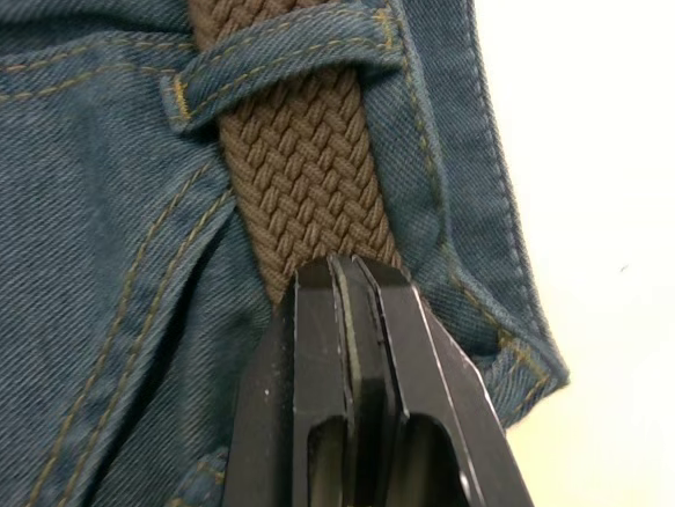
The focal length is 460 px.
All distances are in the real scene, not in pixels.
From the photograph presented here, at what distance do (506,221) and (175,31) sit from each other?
8.1cm

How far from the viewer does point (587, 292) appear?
0.118 meters

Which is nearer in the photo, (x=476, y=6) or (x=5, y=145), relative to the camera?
(x=5, y=145)

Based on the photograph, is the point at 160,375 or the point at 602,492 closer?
the point at 160,375

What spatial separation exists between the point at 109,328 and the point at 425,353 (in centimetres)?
6.1

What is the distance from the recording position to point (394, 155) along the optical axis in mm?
98

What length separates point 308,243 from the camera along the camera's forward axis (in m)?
0.092

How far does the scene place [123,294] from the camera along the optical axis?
0.088 meters

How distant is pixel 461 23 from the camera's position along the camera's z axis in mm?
105

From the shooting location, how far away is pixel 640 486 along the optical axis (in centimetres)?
11.7

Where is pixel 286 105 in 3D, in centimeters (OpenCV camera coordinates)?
(-1.0, -3.0, 9.1)

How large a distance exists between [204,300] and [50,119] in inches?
1.92

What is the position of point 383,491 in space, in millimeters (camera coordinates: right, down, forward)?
(6, 34, 65)

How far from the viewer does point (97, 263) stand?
9.0cm

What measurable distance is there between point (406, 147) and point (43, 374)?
0.086 m

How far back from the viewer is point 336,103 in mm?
94

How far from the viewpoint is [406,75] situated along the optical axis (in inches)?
3.81

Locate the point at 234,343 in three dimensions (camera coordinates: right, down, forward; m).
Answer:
(-0.020, 0.017, 0.089)

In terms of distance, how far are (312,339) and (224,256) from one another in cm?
3.5

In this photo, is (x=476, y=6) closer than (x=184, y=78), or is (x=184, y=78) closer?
(x=184, y=78)
